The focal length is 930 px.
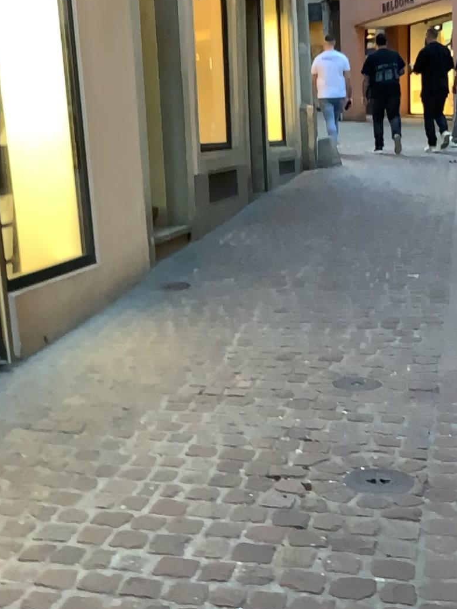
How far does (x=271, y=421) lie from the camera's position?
10.8ft

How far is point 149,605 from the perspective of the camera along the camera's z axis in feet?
7.01

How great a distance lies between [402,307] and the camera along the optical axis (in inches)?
190

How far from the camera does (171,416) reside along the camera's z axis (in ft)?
11.0

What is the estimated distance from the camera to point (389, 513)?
256 cm

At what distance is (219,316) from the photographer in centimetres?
479

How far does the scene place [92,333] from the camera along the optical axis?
4536mm

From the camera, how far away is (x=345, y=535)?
2440 millimetres

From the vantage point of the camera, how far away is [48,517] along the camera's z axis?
101 inches
